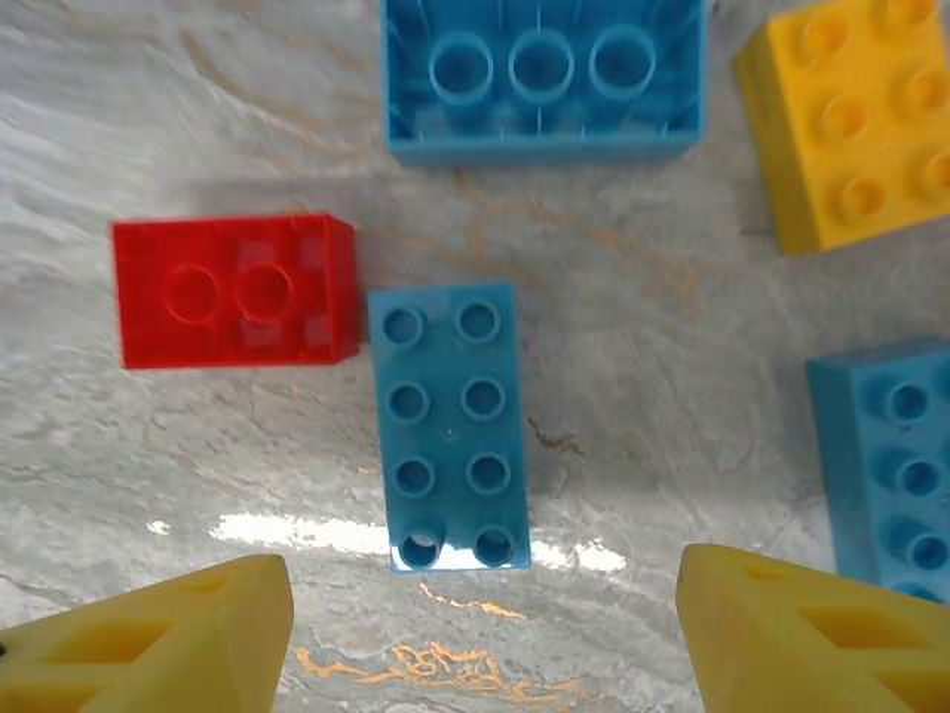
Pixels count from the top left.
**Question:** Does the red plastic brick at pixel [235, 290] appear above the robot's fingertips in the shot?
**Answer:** Yes

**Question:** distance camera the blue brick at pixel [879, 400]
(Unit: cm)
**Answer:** 12.0 cm

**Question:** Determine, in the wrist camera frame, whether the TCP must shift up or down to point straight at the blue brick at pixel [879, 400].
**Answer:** Up

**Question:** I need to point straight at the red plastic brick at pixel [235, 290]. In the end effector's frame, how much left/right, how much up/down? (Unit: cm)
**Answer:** Left 5.3 cm, then up 3.2 cm

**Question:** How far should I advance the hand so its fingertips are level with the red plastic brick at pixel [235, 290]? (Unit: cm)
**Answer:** 4.9 cm

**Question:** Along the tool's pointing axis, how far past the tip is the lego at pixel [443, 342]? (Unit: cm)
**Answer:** 4.4 cm

